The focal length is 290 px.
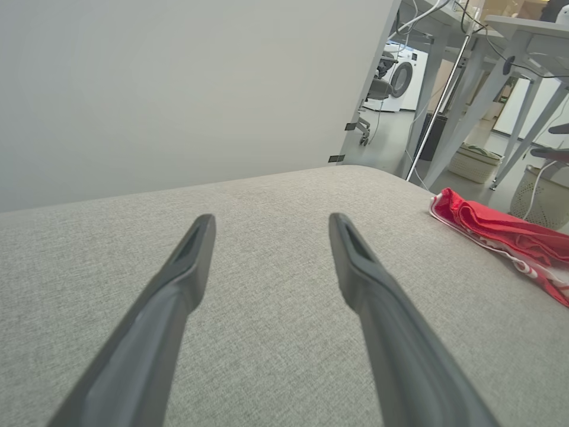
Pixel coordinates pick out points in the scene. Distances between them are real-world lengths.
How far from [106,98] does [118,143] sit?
75 millimetres

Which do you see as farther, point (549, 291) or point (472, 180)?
point (472, 180)

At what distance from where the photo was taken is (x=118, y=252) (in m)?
0.21

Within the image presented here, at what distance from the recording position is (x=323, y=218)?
0.34 meters

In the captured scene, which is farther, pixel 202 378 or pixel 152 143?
pixel 152 143

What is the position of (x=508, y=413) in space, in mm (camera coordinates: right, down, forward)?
(141, 126, 188)

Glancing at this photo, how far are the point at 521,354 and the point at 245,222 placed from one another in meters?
0.25

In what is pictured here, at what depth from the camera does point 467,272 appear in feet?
1.04

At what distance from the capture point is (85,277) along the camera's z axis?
18.7 centimetres

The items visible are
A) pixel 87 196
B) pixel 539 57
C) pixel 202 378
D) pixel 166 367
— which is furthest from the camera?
pixel 539 57

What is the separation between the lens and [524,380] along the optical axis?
215 millimetres

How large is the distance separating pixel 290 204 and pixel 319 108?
416mm

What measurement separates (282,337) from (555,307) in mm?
301

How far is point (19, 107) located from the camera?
0.36 metres

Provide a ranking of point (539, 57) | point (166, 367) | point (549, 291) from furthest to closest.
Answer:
point (539, 57)
point (549, 291)
point (166, 367)

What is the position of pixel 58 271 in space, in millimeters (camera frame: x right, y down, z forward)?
(-155, 41, 186)

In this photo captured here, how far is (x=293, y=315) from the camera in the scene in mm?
204

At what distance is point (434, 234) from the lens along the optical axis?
37.3 centimetres

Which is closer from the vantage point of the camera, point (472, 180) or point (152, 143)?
point (152, 143)

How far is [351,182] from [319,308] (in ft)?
0.99

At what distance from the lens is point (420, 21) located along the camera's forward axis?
1027 mm

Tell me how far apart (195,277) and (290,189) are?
326 millimetres

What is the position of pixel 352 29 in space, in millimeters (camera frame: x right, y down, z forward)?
(146, -394, 611)
